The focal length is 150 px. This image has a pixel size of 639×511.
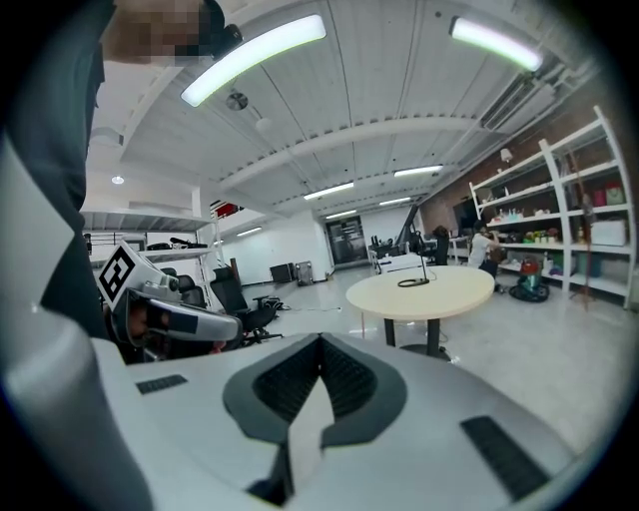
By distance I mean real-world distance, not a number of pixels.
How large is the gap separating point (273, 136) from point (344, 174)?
2097mm

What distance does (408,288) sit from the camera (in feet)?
2.77

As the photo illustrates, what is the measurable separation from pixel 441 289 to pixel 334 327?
1.62 m

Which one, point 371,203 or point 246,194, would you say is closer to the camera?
point 246,194

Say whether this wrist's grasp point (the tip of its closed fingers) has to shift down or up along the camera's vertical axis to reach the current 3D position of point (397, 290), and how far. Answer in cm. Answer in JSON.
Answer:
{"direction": "down", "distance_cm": 14.1}

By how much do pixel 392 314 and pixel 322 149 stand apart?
8.196ft

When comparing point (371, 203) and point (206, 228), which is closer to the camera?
point (206, 228)

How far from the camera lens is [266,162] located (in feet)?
7.23

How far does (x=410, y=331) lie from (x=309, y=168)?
11.001 feet

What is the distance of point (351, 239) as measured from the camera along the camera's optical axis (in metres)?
5.25

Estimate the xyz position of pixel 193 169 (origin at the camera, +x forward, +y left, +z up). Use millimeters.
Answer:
(1844, 2166, 1528)

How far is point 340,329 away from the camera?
192.5cm

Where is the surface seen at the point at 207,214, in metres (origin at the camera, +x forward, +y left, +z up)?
(2.171, 1.977, 0.789)

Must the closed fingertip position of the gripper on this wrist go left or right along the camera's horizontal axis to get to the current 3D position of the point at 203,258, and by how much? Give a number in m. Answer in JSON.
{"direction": "left", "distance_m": 1.903}

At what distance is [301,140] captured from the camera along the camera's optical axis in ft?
6.58

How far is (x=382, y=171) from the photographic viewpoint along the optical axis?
11.377 feet

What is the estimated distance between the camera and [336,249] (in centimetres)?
534.8

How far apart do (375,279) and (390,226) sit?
4402 mm

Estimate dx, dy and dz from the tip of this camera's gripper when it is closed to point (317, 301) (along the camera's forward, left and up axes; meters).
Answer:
(3.258, 0.104, -0.913)

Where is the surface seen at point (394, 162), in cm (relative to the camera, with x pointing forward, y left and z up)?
(304.4, -175.7, 235.3)

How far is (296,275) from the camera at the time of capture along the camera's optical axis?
540.6cm

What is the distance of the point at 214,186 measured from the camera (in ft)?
7.92

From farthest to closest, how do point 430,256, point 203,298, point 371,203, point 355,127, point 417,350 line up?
point 371,203, point 430,256, point 355,127, point 203,298, point 417,350

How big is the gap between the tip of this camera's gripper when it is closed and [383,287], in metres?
1.01

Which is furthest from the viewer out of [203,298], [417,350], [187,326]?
[203,298]

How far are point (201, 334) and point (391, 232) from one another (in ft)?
18.47

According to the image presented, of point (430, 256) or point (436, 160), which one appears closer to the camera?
point (436, 160)
